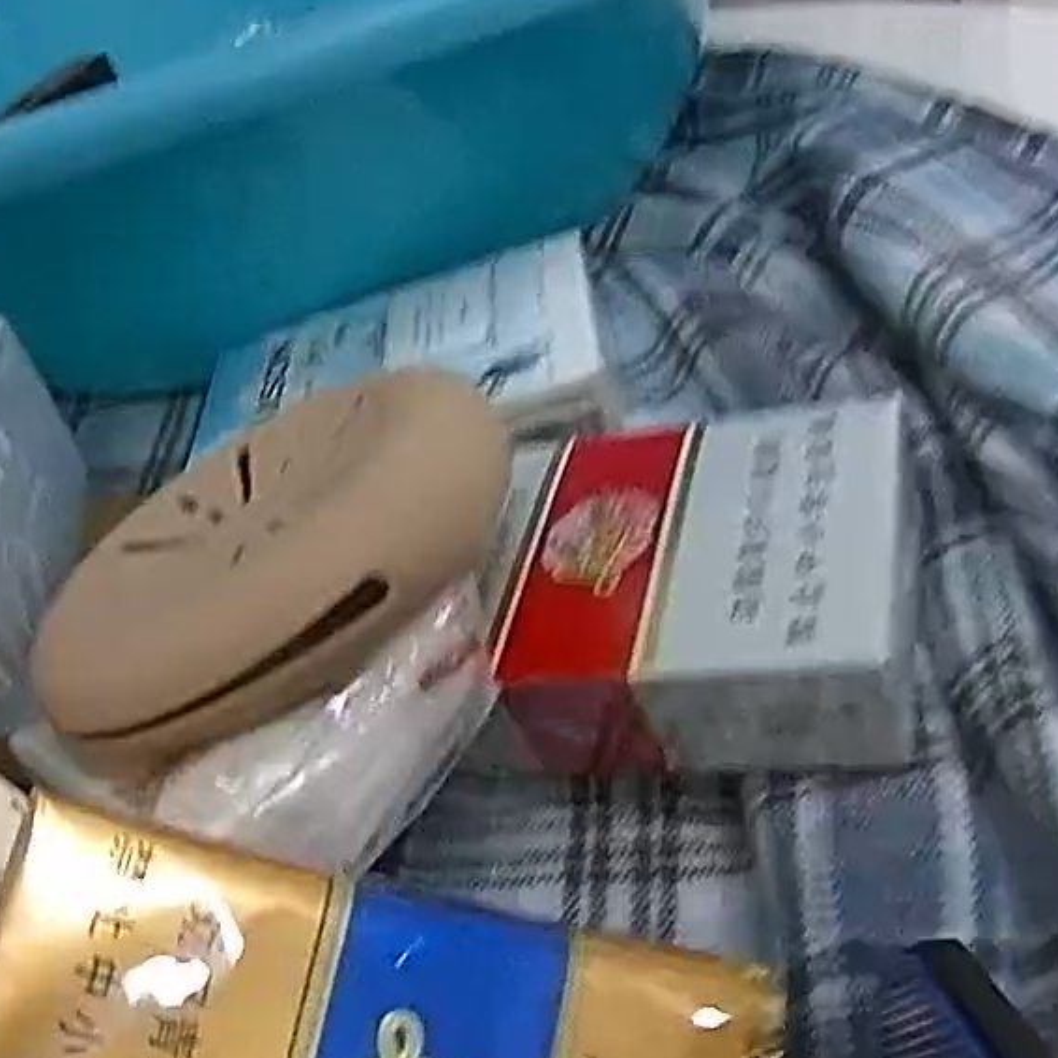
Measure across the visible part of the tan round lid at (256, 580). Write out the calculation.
Actual span ≈ 7.4 cm
Edges: (47, 720), (498, 419)
Span in the image = sqrt((498 - 47)^2 + (720 - 419)^2) = 542 px
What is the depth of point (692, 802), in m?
0.170
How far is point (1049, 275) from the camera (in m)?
0.201
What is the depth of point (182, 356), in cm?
26.7
